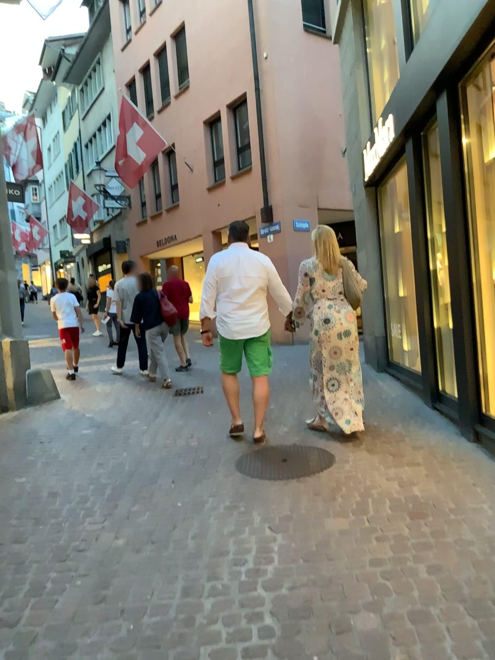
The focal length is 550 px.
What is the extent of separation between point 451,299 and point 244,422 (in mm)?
1885

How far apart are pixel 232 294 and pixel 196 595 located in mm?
2382

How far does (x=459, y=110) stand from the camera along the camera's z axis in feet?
12.6

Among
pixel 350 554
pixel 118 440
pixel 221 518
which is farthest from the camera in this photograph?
pixel 118 440

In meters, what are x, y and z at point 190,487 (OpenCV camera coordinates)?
(-0.36, 1.07, 3.59)

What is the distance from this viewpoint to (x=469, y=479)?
3242 mm

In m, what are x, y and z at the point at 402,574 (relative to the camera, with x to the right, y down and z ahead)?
(0.65, 1.06, 2.31)

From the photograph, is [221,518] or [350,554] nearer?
[350,554]

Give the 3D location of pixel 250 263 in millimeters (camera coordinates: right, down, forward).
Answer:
(29, -467, 4297)

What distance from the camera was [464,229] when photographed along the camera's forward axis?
3.87 metres

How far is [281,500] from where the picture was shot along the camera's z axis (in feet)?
10.6

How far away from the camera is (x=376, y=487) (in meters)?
3.27

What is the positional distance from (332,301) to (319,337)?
0.30 m

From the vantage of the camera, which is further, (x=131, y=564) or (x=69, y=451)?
(x=69, y=451)

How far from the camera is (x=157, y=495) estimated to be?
3.50m

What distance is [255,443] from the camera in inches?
173

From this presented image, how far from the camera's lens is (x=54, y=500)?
11.6ft

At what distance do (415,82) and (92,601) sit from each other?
3.95 metres

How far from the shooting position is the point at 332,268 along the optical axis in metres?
4.35

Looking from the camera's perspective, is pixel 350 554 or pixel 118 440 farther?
pixel 118 440

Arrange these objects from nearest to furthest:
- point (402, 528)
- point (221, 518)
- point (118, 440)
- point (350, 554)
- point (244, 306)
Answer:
point (350, 554) → point (402, 528) → point (221, 518) → point (244, 306) → point (118, 440)

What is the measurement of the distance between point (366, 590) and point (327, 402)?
218 cm

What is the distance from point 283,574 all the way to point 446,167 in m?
3.00
